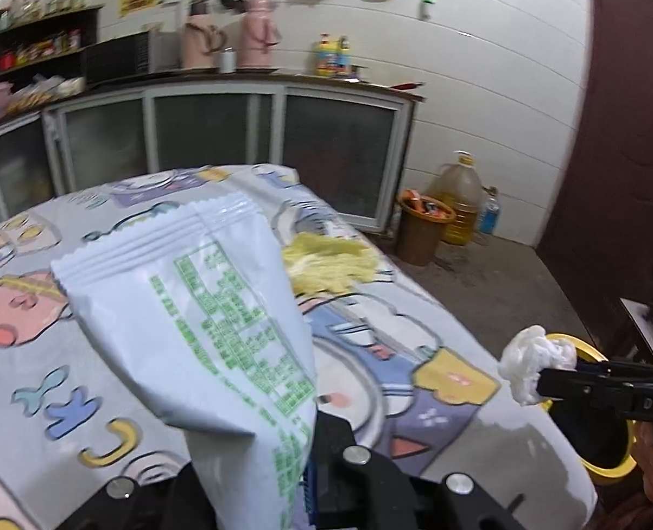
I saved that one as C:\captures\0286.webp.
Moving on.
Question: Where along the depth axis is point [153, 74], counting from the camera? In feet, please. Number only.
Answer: 4.2

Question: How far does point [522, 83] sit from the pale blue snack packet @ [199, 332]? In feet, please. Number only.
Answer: 7.0

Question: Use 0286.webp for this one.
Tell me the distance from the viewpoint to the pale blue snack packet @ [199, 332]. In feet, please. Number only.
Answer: 0.2

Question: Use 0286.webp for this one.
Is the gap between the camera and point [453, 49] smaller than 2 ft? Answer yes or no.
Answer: no

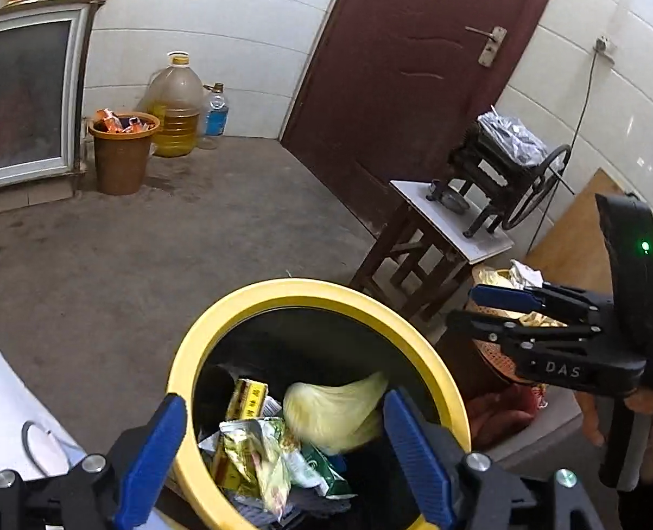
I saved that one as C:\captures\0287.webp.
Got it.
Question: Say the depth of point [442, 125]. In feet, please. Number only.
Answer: 3.8

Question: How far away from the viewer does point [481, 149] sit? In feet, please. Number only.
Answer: 2.5

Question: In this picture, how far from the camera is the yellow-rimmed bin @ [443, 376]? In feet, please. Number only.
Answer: 1.0

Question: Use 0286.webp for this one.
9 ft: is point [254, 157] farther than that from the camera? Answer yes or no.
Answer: no

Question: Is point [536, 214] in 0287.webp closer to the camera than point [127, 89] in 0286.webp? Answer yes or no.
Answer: yes

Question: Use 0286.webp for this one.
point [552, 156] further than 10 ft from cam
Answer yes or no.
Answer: no

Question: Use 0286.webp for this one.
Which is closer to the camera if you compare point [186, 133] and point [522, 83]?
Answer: point [186, 133]

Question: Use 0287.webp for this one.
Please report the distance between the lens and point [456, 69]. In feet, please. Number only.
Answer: 3.5

